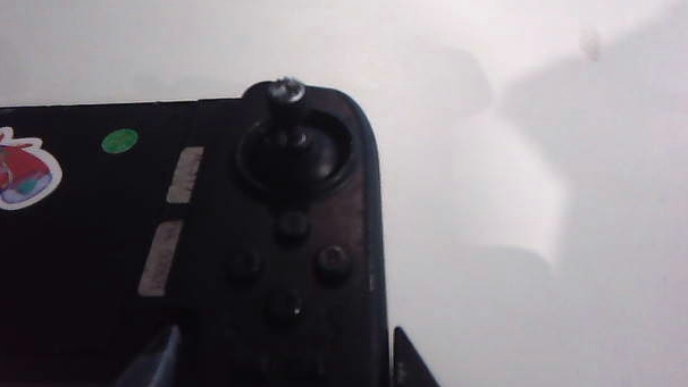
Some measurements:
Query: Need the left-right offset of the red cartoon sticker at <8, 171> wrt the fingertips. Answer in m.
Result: Left by 0.083 metres.
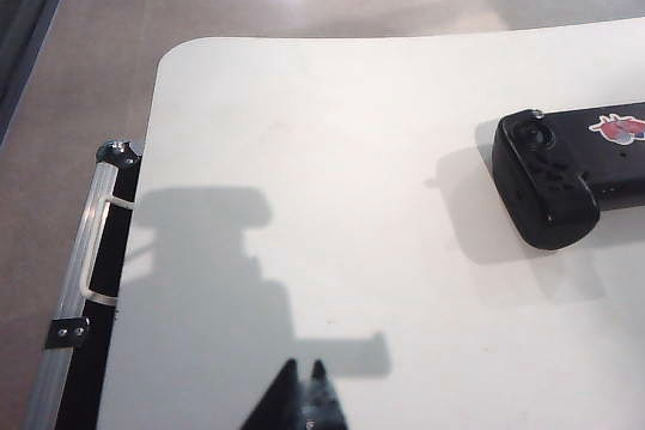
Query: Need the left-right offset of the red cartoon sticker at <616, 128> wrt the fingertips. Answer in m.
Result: Right by 0.203 metres.
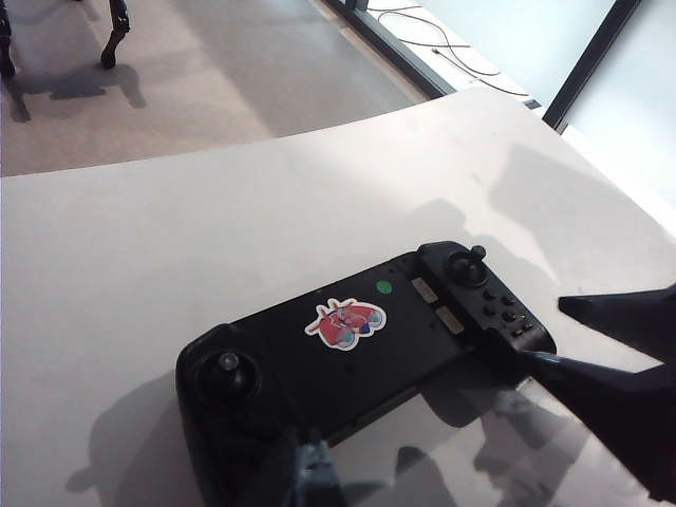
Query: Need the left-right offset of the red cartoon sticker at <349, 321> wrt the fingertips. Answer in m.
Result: Right by 0.009 metres.
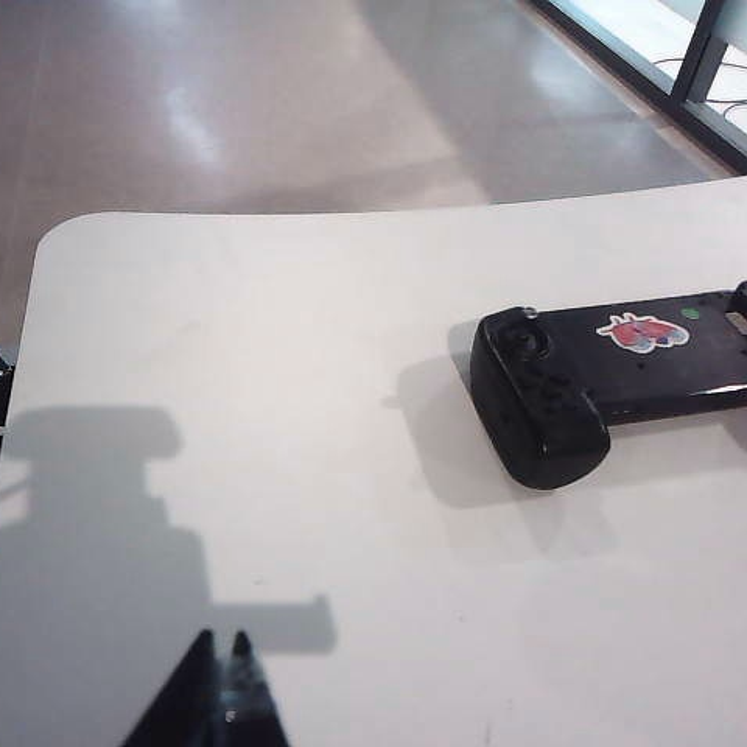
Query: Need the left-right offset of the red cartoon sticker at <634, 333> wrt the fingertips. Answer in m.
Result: Right by 0.205 metres.
